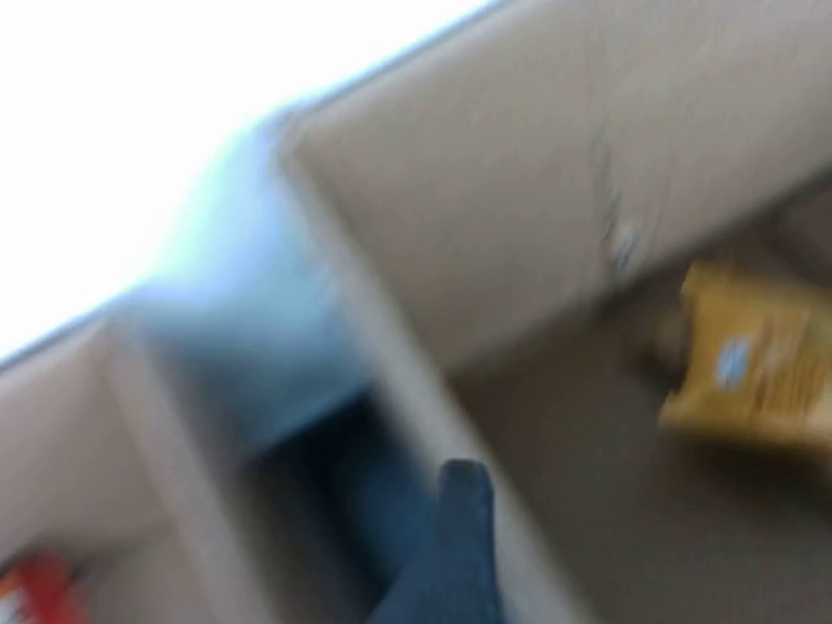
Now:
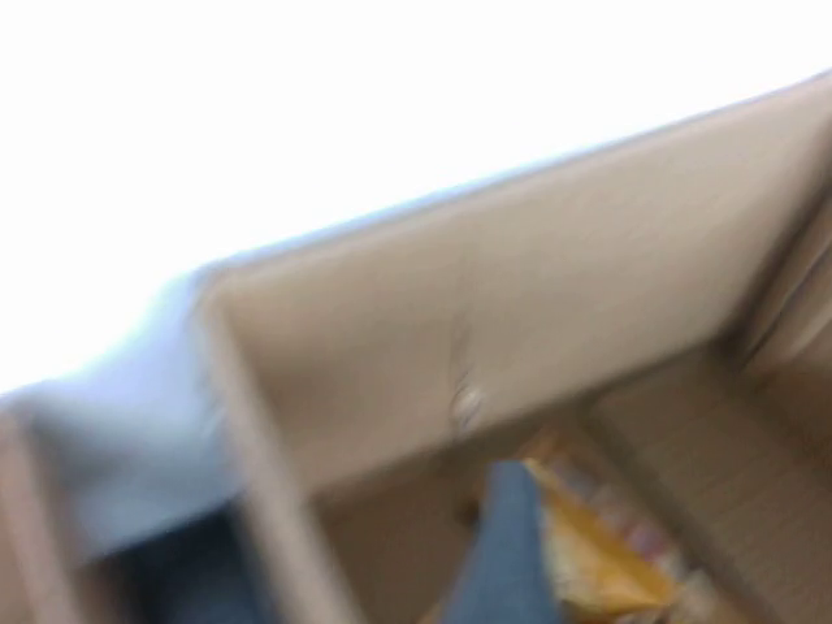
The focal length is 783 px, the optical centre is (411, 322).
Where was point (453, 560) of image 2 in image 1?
[630, 416]
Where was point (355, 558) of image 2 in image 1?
[521, 424]
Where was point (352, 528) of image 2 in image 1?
[514, 394]
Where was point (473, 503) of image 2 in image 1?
[646, 353]
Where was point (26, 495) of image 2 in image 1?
[155, 398]
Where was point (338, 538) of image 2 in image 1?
[500, 406]
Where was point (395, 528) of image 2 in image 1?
[561, 389]
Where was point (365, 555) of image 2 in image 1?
[532, 421]
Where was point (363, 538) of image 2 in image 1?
[527, 404]
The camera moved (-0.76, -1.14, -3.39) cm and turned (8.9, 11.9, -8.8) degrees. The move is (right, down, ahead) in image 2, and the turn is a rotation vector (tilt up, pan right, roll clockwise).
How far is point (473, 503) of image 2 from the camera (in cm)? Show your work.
Match in image 1: (646, 353)
Lens distortion: small
Corrected for the turn = (646, 353) rotated by (-8.9, -11.9, 8.8) degrees = (464, 496)
Shift in x = 464 - 473 = -9 px, too small to triangulate
Depth by eye: about 37.8 cm
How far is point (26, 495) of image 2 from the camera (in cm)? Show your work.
Match in image 1: (155, 398)
Lens distortion: small
Corrected for the turn = (155, 398) rotated by (-8.9, -11.9, 8.8) degrees = (-71, 478)
Shift in x = -71 - 26 = -97 px
Pixels from centre = -71 - 411 = -482 px
Depth = (focal length * move right - pixels from centre * move ahead) / shift = (783 * (-0.76) - (-482) * (-3.39)) / (-97) = (-595.08 - 1633.98) / (-97) = -2229.06 / (-97) = 23.0 cm
